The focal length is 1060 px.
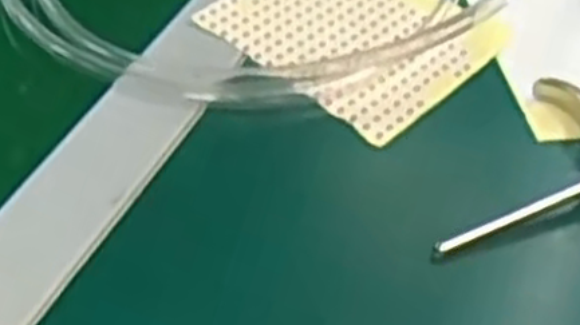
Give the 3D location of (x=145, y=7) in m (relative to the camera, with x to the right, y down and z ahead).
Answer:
(-0.093, -0.100, 0.678)

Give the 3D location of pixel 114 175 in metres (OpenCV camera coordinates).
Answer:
(-0.069, 0.005, 0.418)

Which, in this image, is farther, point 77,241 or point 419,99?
point 419,99

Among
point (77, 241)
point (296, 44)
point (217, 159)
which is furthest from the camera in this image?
point (296, 44)

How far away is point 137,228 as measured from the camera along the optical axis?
40.9cm

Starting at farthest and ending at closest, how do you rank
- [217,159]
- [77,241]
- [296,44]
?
[296,44]
[217,159]
[77,241]

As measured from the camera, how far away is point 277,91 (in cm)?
44.9

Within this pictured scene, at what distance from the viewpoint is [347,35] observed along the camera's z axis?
1.598 feet

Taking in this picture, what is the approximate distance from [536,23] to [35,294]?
270mm

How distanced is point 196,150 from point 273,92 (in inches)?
1.64

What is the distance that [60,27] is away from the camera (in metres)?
0.47

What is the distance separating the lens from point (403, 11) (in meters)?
0.50

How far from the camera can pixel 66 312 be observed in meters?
0.38

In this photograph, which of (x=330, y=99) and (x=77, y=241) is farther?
(x=330, y=99)

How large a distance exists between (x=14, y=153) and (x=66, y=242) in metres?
0.41

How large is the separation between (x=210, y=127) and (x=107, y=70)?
5.3 centimetres

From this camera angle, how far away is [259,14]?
0.49m

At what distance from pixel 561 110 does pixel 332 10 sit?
11.7cm

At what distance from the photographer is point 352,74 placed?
0.47m

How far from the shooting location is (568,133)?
45.2 cm

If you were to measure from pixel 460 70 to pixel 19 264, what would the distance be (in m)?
0.21

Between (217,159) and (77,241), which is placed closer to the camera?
(77,241)

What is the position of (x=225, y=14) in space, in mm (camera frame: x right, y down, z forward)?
(-30, -69, 491)
